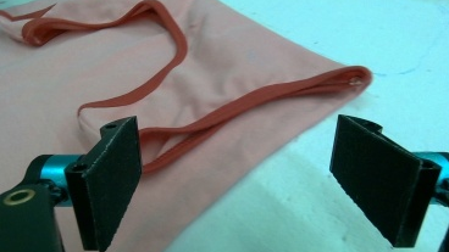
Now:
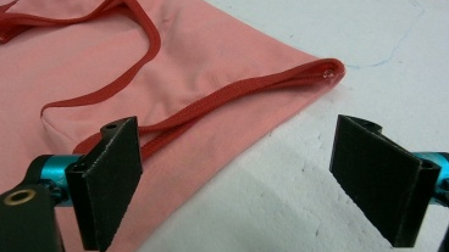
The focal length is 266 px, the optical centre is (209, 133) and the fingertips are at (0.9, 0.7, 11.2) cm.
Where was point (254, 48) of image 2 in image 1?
[279, 54]
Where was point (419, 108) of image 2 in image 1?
out of view
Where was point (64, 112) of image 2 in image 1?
[99, 113]
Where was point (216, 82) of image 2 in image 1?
[243, 87]
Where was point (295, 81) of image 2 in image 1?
[321, 88]
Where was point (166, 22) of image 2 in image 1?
[193, 28]
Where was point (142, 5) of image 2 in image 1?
[169, 11]
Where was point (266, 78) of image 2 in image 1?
[292, 84]
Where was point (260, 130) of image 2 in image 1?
[286, 135]
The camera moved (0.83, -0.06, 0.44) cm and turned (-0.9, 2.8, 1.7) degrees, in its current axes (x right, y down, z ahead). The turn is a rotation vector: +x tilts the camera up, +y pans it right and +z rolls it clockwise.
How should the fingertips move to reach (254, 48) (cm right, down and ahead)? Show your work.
Same point in image 1: (279, 54)
Lens distortion: small
Corrected for the turn = (279, 54) rotated by (0.9, -2.8, -1.7) degrees = (263, 49)
Disparity in x = 263 - 254 = 9 px, too small to triangulate
Depth ≈ 20.4 cm
Right of the camera = (x - centre x) * depth / focal length = (254 - 209) * 20.4 / 266 = 3.5 cm
Down from the camera = (y - centre y) * depth / focal length = (48 - 133) * 20.4 / 266 = -6.5 cm
Offset = (right, down, depth) - fingertips = (3.5, -6.5, 20.4) - (0.9, 0.7, 11.2) = (2.6, -7.2, 9.2) cm
Is that point where the fingertips would close? no
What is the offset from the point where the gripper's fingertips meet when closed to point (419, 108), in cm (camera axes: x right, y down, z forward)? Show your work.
Same point in image 1: out of view, so can't triangulate
Depth ≈ 17.2 cm
Right of the camera = (x - centre x) * depth / focal length = (419 - 209) * 17.2 / 266 = 13.6 cm
Down from the camera = (y - centre y) * depth / focal length = (108 - 133) * 17.2 / 266 = -1.6 cm
Offset = (right, down, depth) - fingertips = (13.6, -1.6, 17.2) - (0.9, 0.7, 11.2) = (12.7, -2.3, 6.0) cm
Is that point where the fingertips would close? no
